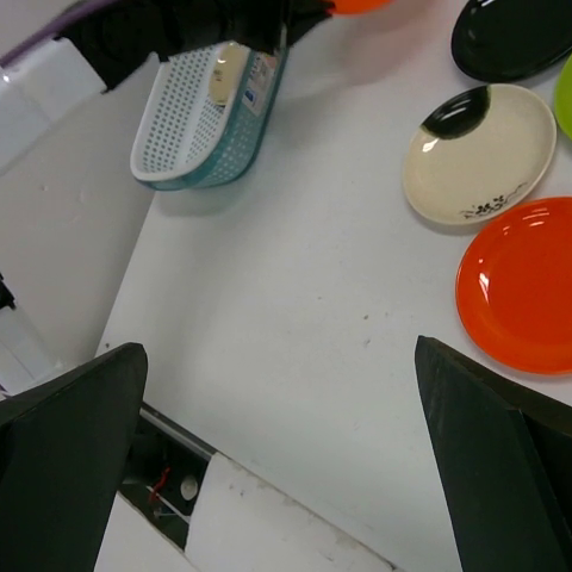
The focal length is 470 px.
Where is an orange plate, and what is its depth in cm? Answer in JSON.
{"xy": [558, 283], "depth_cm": 37.8}
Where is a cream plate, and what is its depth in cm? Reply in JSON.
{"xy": [480, 151], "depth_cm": 46.2}
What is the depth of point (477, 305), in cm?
41.4
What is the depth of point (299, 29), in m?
0.490
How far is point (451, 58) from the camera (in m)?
0.516
